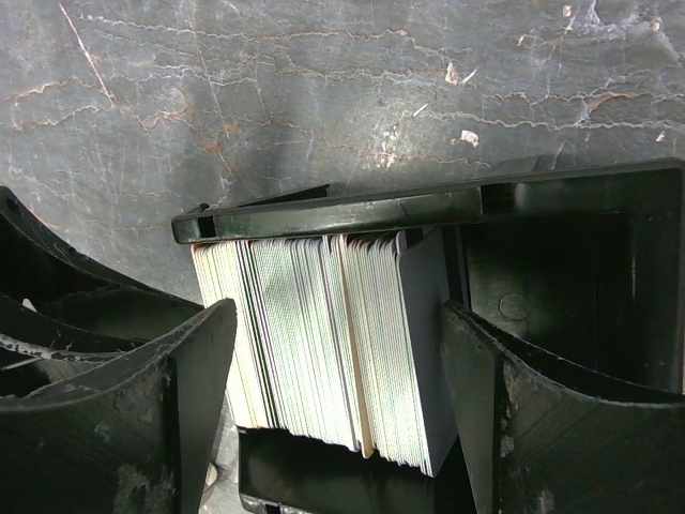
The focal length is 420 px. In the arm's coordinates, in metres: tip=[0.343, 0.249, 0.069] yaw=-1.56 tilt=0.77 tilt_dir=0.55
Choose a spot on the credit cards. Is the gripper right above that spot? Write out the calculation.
Credit cards: pixel (321, 344)
Where the gripper would land: (334, 308)
Gap right in the picture: about -0.006 m
Gap up in the picture: about -0.015 m
Picture right, in the arm's axes = (cos(yaw), sin(yaw)) = (cos(-1.56), sin(-1.56)) = (0.011, -1.000)
Picture up, in the arm's axes = (-sin(yaw), cos(yaw)) = (1.000, 0.011)
Move = gap right * picture right + gap up * picture up = -0.006 * (0.011, -1.000) + (-0.015) * (1.000, 0.011) = (-0.015, 0.006) m
Target = tip + move = (0.343, 0.249) + (-0.015, 0.006) = (0.328, 0.255) m
Distance to move = sqrt((-0.015)^2 + 0.006^2) = 0.016 m
Lined up (within 0.02 m)? 0.016 < 0.02, so yes
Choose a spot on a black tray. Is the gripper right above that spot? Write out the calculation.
Black tray: pixel (429, 201)
Where the gripper would land: (334, 308)
Gap right in the picture: about 0.039 m
Gap up in the picture: about 0.043 m
Picture right, in the arm's axes = (cos(yaw), sin(yaw)) = (cos(-1.56), sin(-1.56)) = (0.011, -1.000)
Picture up, in the arm's axes = (-sin(yaw), cos(yaw)) = (1.000, 0.011)
Move = gap right * picture right + gap up * picture up = 0.039 * (0.011, -1.000) + 0.043 * (1.000, 0.011) = (0.043, -0.039) m
Target = tip + move = (0.343, 0.249) + (0.043, -0.039) = (0.386, 0.210) m
Distance to move = sqrt(0.043^2 + (-0.039)^2) = 0.058 m
Lined up (within 0.02 m)? 0.058 >= 0.02, so no
